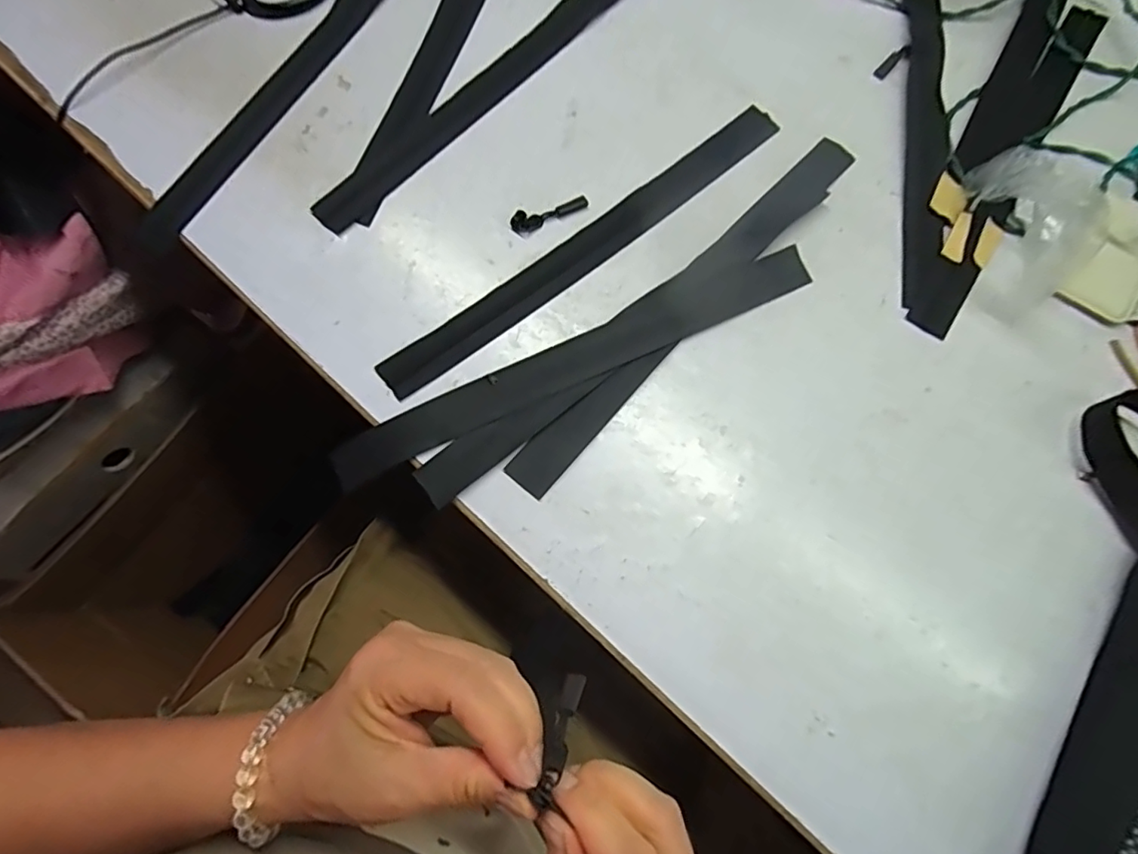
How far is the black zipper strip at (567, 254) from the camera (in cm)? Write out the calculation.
Opposite edges: (386, 387), (771, 119)
Real size ≈ 34.2 cm
Size in the image = √((771 − 386)² + (387 − 119)²) = 469 px
Focal length ≈ 560 px
Depth = focal length × real size / size in the image = 560 × 34.2 / 469 = 40.8 cm
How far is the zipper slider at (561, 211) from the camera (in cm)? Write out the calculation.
Opposite edges: (512, 230), (584, 196)
Real size ≈ 5.9 cm
Size in the image = √((584 − 512)² + (230 − 196)²) = 80 px
Depth = focal length × real size / size in the image = 560 × 5.9 / 80 = 41.3 cm
